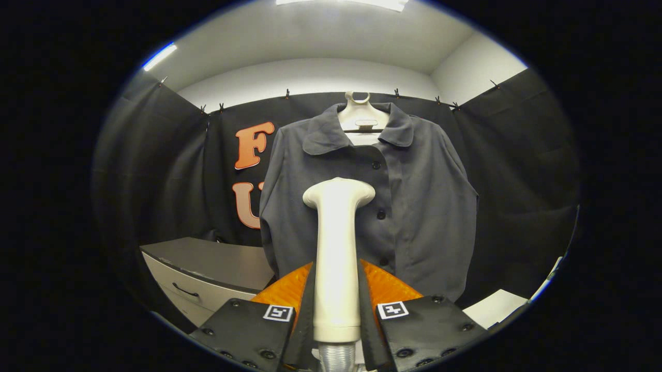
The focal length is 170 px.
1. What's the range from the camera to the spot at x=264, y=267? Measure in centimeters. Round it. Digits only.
35
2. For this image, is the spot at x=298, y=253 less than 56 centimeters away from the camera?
Yes.
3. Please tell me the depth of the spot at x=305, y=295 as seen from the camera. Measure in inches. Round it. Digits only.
3
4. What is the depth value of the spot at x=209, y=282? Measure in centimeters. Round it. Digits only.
24
